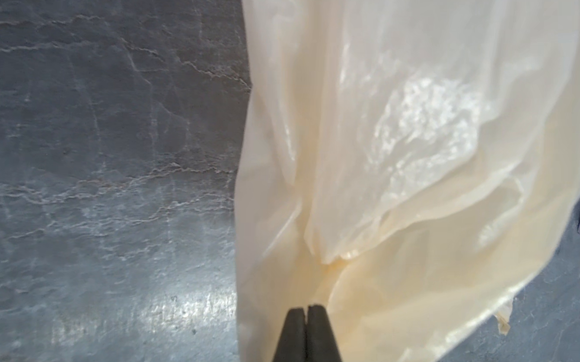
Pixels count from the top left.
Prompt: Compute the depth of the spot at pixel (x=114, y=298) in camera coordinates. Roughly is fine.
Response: 16 centimeters

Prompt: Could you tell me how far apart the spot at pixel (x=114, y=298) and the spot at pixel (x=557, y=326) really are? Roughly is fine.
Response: 52 centimeters

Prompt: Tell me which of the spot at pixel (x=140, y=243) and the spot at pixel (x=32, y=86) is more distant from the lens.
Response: the spot at pixel (x=140, y=243)

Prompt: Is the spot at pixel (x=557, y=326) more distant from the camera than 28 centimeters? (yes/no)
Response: yes

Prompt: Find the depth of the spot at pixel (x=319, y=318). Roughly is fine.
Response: 9 centimeters

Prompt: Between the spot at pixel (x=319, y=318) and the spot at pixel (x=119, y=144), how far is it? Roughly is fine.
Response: 12 centimeters

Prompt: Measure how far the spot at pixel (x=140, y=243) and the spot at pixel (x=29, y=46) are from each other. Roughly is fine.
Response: 10 centimeters

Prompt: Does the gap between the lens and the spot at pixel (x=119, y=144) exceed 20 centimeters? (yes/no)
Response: no

